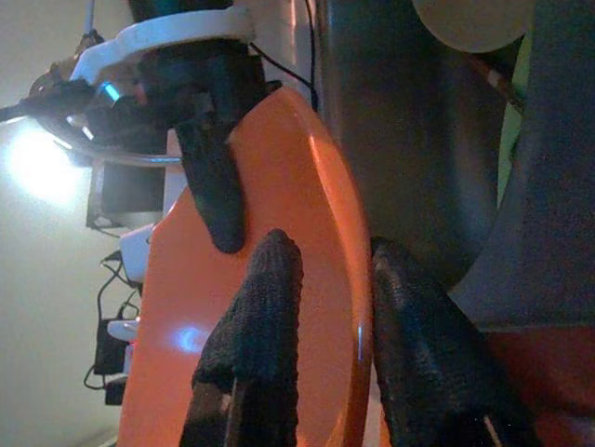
depth check: the spot at <231, 38> vs the spot at <434, 323>, which is farther
Answer: spot at <231, 38>
From the spot at <90, 54>, how far is the spot at <183, 211>? (Unit: inches) No need to be exact.
Answer: 4
depth of the spot at <394, 274>
(Unit: inches) No need to be exact.
Answer: 3
Guess how far the spot at <80, 104> is from the lens. (Unit: inches) No need to be exact.
Answer: 8
distance from camera to the spot at <93, 60>? (Unit: inches) No need to be exact.
Answer: 7
Find the distance between the spot at <93, 60> and the spot at <434, 323>. (Unit: inches) No need to be exact.
Answer: 8
Say how far the spot at <80, 104> is from the spot at <394, 274>. (Unit: inches) No need to be exact.
Answer: 8
What distance separates the spot at <90, 54> from the camera? (Unit: inches) No need to be exact.
Answer: 7
